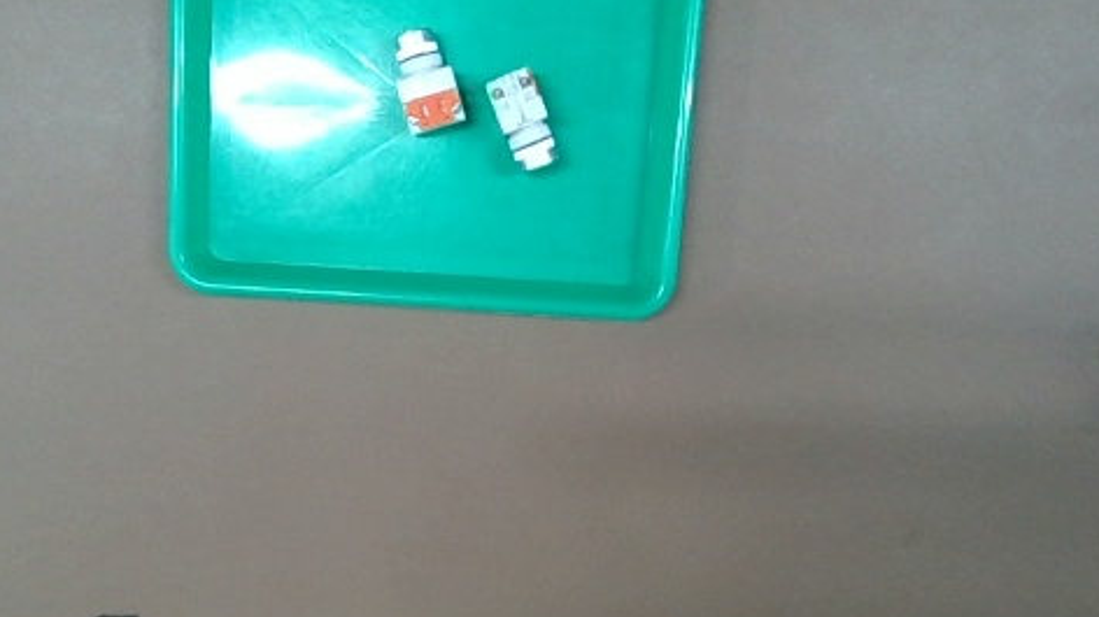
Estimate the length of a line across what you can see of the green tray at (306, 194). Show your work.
True size ~ 33.5 cm
Edges: (174, 92), (690, 121)
Apparent size = sqrt((690 - 174)**2 + (121 - 92)**2) = 517 px
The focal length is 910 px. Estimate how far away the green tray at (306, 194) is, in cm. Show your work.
Depth = focal length * true size / apparent size = 910 * 33.5 / 517 = 59.0 cm
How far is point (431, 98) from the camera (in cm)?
57.3
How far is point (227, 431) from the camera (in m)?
0.647
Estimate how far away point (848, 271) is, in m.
0.623
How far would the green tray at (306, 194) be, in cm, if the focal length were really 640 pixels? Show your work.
Depth = focal length * true size / apparent size = 640 * 33.5 / 517 = 41.5 cm
